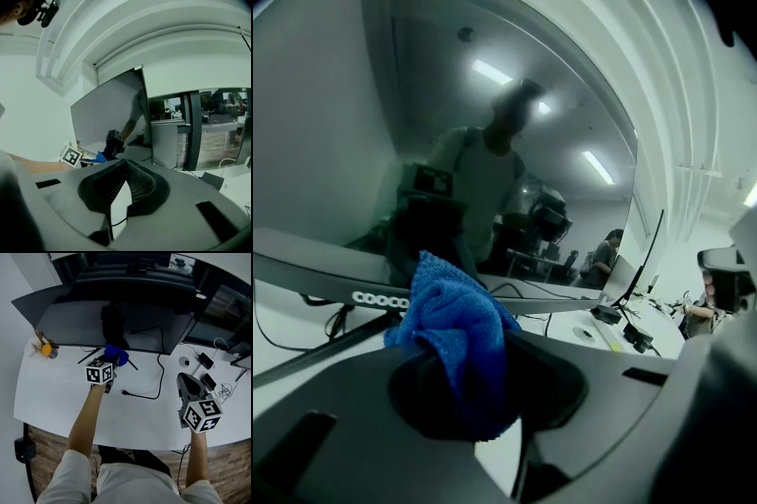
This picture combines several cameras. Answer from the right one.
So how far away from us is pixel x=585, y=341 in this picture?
~33.8 centimetres

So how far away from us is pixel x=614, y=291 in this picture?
~72.2 centimetres

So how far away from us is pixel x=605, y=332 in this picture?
~38.0 centimetres

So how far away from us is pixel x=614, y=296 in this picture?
~78.6 centimetres

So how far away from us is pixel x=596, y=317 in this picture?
~40.3 centimetres

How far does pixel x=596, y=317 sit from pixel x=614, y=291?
~44.5 centimetres

